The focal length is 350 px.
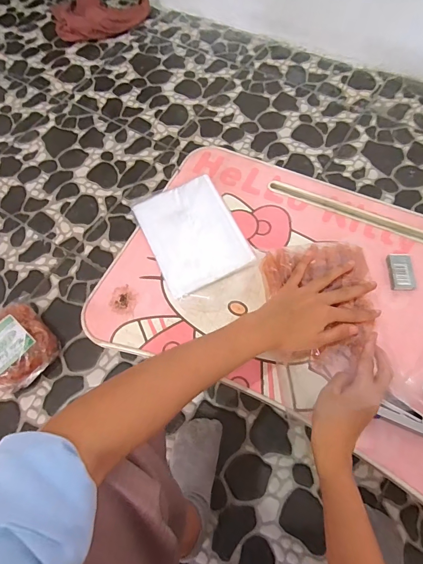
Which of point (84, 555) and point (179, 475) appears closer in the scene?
point (84, 555)

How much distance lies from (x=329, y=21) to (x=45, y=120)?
0.867 meters

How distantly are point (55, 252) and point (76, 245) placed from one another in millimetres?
51

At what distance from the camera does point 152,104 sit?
3.281 ft

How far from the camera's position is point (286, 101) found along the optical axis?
3.240ft

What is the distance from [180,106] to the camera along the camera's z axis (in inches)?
39.23

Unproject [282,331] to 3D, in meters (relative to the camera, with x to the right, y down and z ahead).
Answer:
(0.078, 0.055, 0.380)

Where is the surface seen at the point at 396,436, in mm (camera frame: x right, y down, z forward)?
(217, 182, 408)

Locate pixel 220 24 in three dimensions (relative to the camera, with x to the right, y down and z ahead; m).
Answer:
(0.028, -0.829, 1.118)

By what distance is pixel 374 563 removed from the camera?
0.288 m

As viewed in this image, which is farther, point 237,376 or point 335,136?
point 335,136

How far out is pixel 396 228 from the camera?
0.530m

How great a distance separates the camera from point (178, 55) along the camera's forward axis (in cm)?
106.8

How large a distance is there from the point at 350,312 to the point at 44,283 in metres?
0.662

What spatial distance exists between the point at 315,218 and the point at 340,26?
0.819 meters

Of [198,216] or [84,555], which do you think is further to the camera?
[198,216]

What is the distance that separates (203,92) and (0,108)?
0.585 metres

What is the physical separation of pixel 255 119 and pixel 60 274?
2.169 feet

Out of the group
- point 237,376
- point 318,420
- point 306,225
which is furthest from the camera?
point 306,225

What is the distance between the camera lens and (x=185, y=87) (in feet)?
3.358

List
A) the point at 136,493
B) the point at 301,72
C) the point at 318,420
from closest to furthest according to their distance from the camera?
the point at 136,493 < the point at 318,420 < the point at 301,72

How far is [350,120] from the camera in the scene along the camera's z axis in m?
0.933

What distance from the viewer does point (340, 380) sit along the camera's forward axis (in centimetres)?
38.5
